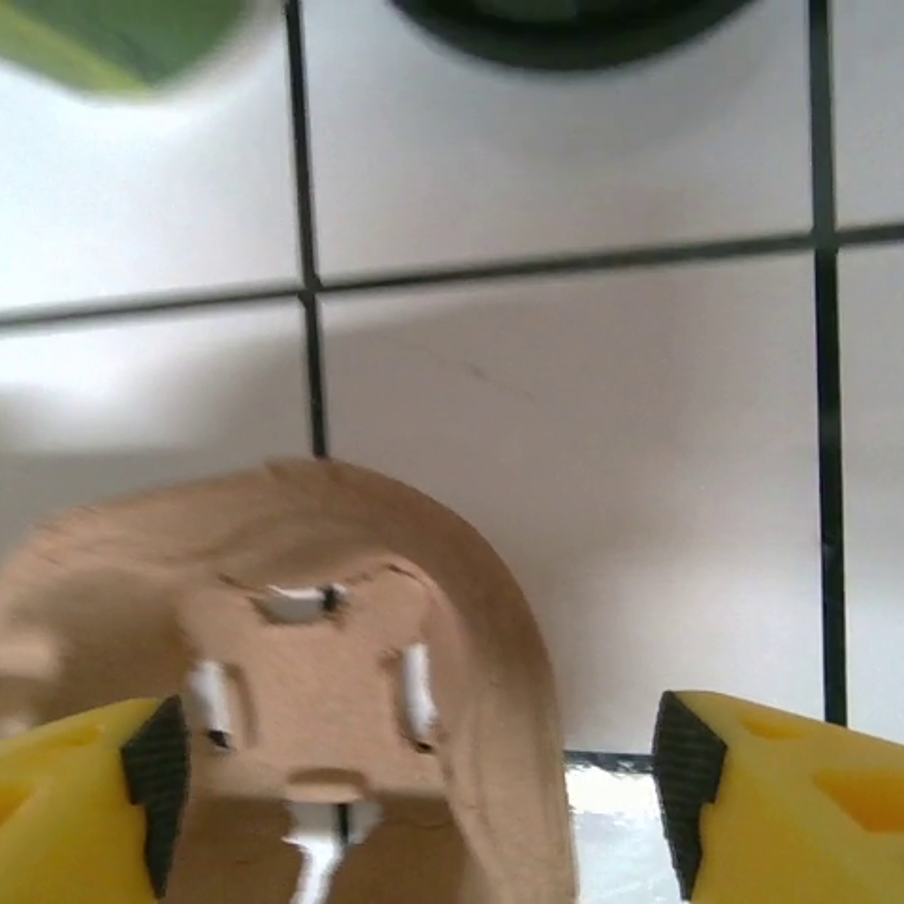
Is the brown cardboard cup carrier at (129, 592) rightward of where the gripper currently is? no
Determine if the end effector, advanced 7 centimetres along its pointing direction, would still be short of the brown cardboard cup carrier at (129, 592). no
